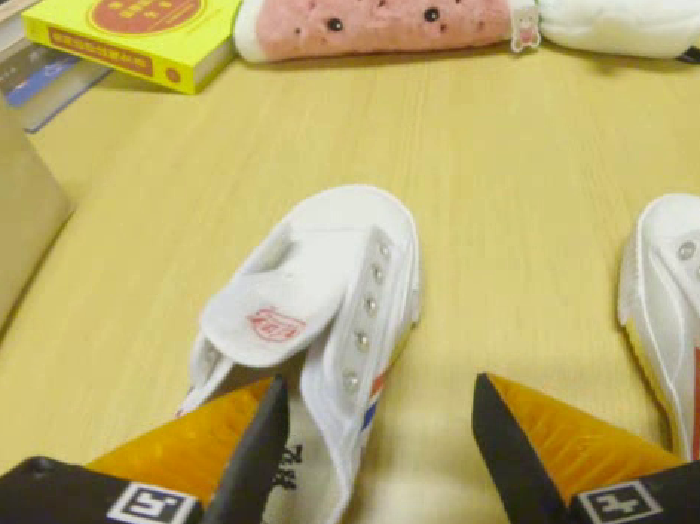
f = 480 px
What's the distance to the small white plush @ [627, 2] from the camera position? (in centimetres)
Approx. 30.4 centimetres.
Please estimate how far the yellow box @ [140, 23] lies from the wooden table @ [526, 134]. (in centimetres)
Approx. 40.5 centimetres.
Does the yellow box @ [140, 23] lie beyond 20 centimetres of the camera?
Yes.
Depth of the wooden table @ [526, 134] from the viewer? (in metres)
Approx. 0.320 metres.
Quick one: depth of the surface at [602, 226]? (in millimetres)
Approx. 249 millimetres.
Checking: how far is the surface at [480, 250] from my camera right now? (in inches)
Approx. 9.9 inches.
